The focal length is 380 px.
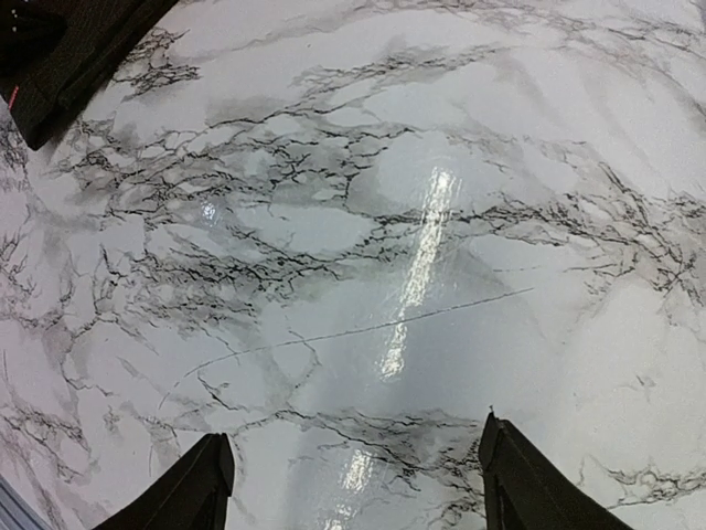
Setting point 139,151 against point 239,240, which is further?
point 139,151

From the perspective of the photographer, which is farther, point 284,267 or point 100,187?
point 100,187

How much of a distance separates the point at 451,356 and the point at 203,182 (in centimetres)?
16.6

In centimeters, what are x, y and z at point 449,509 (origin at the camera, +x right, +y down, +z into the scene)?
(5.2, 12.2, 15.5)

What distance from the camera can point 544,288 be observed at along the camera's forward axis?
16.4 centimetres

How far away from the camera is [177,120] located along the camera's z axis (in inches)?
8.83

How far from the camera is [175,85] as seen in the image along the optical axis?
231 millimetres

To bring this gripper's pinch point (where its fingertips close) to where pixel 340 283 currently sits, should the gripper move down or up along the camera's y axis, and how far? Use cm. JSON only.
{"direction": "up", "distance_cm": 4.1}

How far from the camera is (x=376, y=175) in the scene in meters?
0.190

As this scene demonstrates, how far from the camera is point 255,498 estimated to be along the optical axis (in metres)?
0.175

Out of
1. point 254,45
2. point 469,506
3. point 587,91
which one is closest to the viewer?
point 469,506

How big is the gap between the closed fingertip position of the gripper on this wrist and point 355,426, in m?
0.083

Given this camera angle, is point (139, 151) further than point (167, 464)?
Yes

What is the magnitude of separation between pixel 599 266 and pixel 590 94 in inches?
3.98

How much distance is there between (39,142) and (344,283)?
28.7cm

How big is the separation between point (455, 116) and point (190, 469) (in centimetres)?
19.3

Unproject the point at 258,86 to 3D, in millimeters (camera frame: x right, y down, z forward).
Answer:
(-53, -108, 215)

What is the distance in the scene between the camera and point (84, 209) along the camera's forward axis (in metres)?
0.231

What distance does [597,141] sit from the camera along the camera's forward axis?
0.169m

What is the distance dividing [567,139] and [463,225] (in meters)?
0.078

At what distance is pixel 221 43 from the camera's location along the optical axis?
229 millimetres

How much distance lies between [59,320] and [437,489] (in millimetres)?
270

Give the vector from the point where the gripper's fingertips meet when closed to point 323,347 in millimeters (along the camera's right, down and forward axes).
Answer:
(-11, -11, 88)

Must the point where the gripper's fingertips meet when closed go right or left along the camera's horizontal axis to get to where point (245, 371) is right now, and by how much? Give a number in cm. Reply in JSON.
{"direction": "left", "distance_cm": 5.2}

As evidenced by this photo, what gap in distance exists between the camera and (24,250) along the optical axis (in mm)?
243

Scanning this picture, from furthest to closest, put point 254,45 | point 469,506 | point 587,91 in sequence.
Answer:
1. point 254,45
2. point 587,91
3. point 469,506

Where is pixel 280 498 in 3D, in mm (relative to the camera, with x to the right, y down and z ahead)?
(-33, 125, 172)
